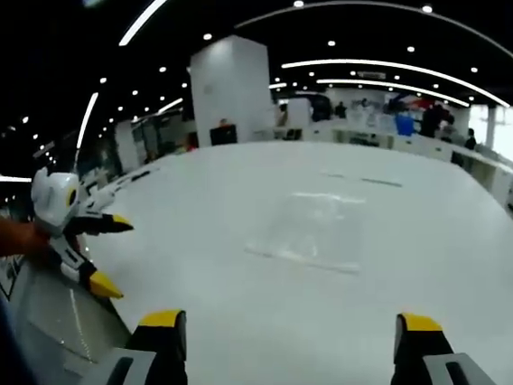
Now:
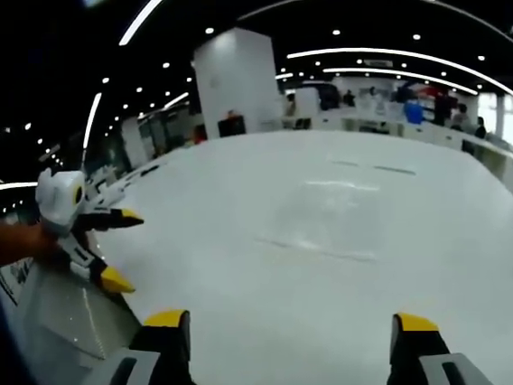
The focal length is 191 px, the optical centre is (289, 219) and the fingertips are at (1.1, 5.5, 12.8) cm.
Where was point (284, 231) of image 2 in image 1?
[271, 242]
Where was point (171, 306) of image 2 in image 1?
[165, 307]
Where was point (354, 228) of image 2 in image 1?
[340, 239]
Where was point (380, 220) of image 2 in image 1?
[366, 231]
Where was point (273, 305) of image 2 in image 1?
[261, 314]
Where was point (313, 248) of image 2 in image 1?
[301, 259]
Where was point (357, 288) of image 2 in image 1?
[343, 299]
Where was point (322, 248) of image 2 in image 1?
[310, 259]
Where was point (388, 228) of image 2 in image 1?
[374, 239]
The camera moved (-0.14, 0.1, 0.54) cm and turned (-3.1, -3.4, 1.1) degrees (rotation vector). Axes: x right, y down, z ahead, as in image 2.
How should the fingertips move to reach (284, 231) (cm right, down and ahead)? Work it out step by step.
Same point in image 1: (271, 242)
Lens distortion: small
With the camera's turn undone = (271, 242) rotated by (3.1, 3.4, -1.1) degrees = (283, 232)
Disparity in x = 283 - 284 = -1 px, too small to triangulate
Estimated depth ~ 28.7 cm
Right of the camera = (x - centre x) * depth / focal length = (284 - 289) * 28.7 / 191 = -0.8 cm
Down from the camera = (y - centre y) * depth / focal length = (231 - 219) * 28.7 / 191 = 1.8 cm
Offset = (right, down, depth) - fingertips = (-0.8, 1.8, 28.7) - (1.1, 5.5, 12.8) = (-1.9, -3.7, 15.9) cm
Would closing now pinch that exact spot? no
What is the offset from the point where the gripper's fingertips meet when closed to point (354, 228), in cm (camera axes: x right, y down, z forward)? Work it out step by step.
Same point in image 1: (340, 239)
Lens distortion: small
With the camera's turn undone = (340, 239) rotated by (3.1, 3.4, -1.1) degrees = (352, 228)
Disparity in x = 352 - 354 = -2 px, too small to triangulate
Estimated depth ~ 27.7 cm
Right of the camera ~ 9.9 cm
Down from the camera ~ 1.3 cm
Offset = (right, down, depth) - fingertips = (9.9, 1.3, 27.7) - (1.1, 5.5, 12.8) = (8.8, -4.2, 14.9) cm
Would closing now pinch that exact spot? no
